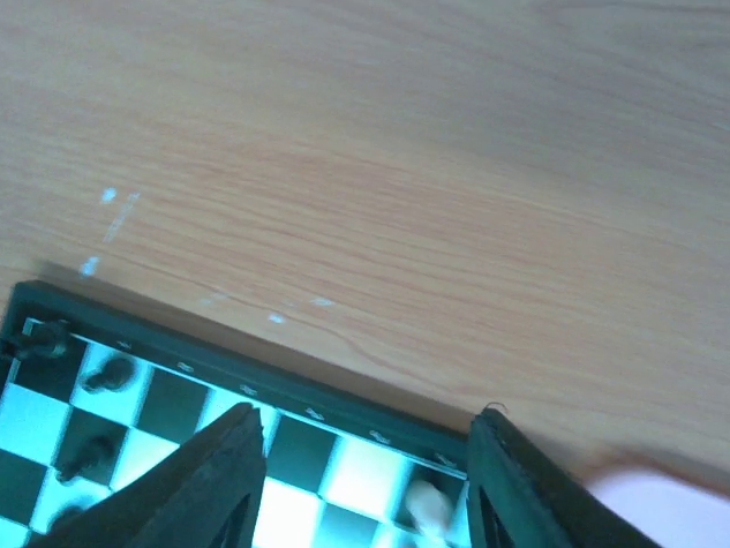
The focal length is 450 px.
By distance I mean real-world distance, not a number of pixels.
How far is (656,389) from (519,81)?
16.4 centimetres

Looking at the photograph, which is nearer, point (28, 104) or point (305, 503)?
point (305, 503)

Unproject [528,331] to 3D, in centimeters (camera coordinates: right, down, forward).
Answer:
(8.0, 2.8, 22.0)

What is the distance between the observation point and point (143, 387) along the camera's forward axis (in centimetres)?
21.2

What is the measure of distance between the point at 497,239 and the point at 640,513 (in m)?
0.15

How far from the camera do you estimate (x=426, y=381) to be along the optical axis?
0.22 m

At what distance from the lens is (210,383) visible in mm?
211

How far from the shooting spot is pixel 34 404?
0.703 feet

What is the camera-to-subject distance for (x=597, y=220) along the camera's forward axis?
0.22 m

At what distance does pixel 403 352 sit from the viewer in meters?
0.22

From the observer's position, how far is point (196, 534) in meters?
0.07

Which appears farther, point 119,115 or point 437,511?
point 119,115

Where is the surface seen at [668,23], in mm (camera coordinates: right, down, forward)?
(147, -121, 216)

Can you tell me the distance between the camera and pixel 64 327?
0.692ft

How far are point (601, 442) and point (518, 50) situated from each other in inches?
7.72

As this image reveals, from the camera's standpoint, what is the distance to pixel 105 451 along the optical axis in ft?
0.69

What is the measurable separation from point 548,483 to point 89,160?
0.25 metres

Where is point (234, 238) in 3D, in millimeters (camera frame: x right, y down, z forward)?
(-65, -18, 226)

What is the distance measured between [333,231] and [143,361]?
0.11 m

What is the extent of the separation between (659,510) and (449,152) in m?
0.20
